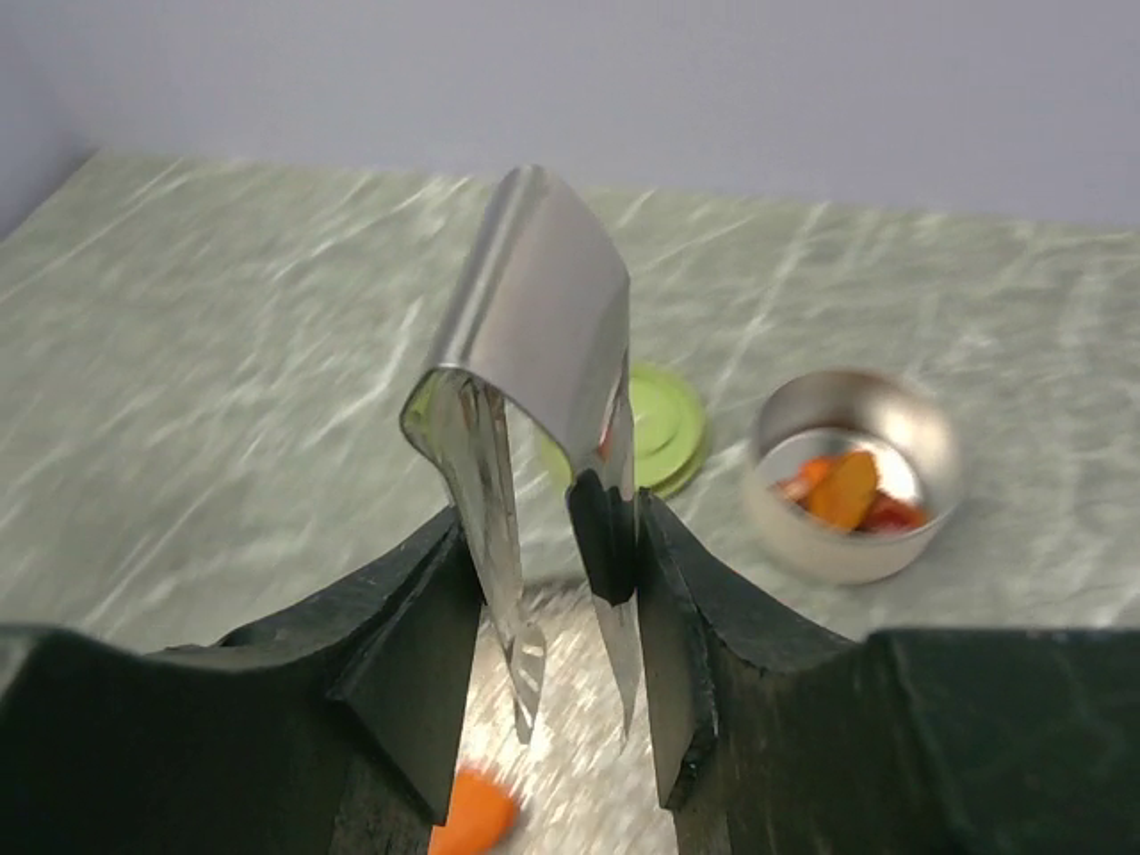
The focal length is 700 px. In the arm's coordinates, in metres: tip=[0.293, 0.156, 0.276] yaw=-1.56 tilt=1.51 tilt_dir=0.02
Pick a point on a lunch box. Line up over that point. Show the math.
Lunch box: pixel (855, 467)
Going straight down, the gripper lands at: (558, 510)
Error right in the image ~ 0.134 m
Error up in the image ~ 0.145 m
Image right, in the arm's axes = (cos(yaw), sin(yaw)) = (cos(-1.56), sin(-1.56)) = (0.011, -1.000)
Image up, in the arm's axes = (-sin(yaw), cos(yaw)) = (1.000, 0.011)
Move = error right * image right + error up * image up = 0.134 * (0.011, -1.000) + 0.145 * (1.000, 0.011) = (0.146, -0.132) m
New position = tip + move = (0.293, 0.156) + (0.146, -0.132) = (0.439, 0.024) m
Distance to move = sqrt(0.146**2 + (-0.132)**2) = 0.197 m
Lined up before moving (within 0.02 m)? 0.197 >= 0.02, so no
